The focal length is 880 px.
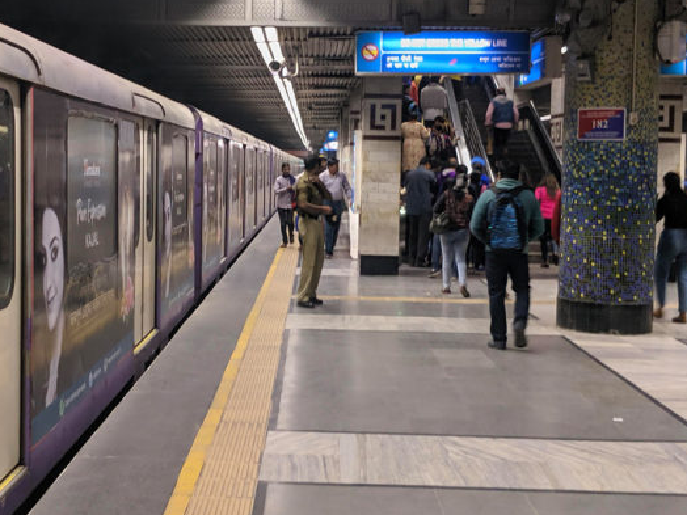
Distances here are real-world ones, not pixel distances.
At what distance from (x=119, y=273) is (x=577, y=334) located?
521 centimetres

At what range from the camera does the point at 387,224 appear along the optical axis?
14284 mm

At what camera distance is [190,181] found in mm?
10163

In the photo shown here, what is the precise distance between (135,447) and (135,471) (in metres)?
0.43

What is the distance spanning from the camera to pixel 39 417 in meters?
4.34

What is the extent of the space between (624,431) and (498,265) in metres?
2.55

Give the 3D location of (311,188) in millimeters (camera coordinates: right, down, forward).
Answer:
(-376, -796, 9983)

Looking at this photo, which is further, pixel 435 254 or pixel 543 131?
pixel 543 131

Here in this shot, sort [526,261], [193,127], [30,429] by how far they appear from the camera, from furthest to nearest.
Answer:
[193,127] → [526,261] → [30,429]

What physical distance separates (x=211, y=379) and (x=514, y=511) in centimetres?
332

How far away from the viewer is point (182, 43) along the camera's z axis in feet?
45.9

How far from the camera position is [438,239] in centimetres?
1449

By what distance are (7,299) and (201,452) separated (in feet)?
6.02

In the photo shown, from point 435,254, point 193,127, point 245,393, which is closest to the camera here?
point 245,393

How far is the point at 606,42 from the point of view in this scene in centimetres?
966

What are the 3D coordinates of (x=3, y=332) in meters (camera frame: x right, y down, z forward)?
(-1.51, 0.33, 3.79)

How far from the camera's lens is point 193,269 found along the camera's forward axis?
10577 millimetres

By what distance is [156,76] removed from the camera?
18.6 metres

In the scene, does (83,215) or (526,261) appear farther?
(526,261)

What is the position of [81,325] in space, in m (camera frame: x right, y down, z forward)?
(-1.57, 0.41, 5.17)

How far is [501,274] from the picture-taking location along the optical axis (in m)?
8.30

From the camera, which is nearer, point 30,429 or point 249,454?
point 30,429

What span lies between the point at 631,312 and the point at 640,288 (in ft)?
0.88
